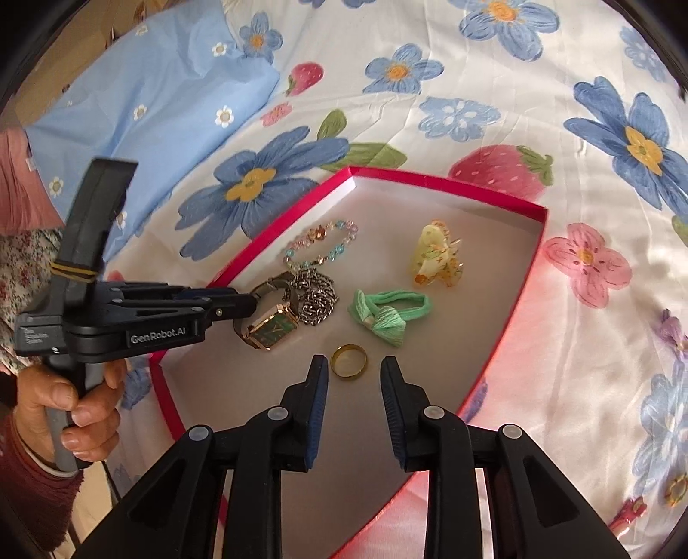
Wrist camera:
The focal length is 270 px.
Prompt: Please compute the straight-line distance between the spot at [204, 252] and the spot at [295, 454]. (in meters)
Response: roughly 0.288m

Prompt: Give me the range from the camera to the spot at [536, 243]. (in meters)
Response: That's 0.159m.

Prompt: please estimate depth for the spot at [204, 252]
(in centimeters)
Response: The camera is 28.4cm from the spot at [204, 252].

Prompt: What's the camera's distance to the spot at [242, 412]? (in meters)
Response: Depth: 0.156m.

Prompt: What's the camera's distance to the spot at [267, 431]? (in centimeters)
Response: Roughly 6.8cm from the viewpoint.

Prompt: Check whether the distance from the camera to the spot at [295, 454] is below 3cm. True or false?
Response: False

